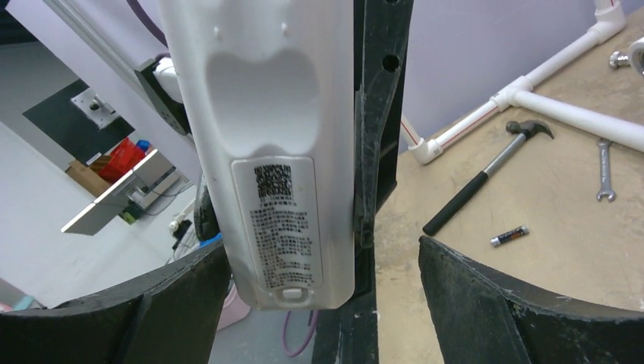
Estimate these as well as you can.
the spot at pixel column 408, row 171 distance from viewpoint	67.2 cm
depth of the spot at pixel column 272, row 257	11.2 cm
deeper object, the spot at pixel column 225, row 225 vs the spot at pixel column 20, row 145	the spot at pixel column 20, row 145
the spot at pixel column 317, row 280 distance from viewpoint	11.7 cm
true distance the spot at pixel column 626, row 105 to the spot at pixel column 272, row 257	53.2 cm
